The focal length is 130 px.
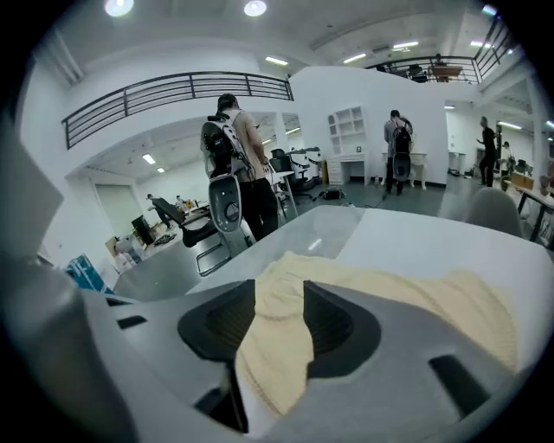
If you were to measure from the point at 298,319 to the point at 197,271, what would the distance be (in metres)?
1.74

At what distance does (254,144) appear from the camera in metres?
0.98

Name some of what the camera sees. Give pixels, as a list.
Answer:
- pants [275,347]

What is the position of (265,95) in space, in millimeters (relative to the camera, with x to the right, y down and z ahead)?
(-383, -3646, 3081)

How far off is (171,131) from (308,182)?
361.7cm

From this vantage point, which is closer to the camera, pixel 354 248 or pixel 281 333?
pixel 281 333

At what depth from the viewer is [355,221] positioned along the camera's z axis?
369mm

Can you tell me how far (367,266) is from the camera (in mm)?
221

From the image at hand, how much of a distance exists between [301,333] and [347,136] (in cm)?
394.8

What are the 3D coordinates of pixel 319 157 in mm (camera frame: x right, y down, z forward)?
(1240, -1772, 3584)

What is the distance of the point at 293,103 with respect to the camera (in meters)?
3.51

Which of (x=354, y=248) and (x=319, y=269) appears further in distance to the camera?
(x=354, y=248)

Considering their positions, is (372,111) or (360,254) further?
(372,111)

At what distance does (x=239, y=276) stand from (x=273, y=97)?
473.6 cm

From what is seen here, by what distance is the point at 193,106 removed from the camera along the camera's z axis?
2.00m

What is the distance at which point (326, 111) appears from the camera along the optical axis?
2.90 meters

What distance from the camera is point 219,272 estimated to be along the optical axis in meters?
0.31

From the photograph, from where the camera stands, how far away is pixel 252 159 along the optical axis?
40.13 inches
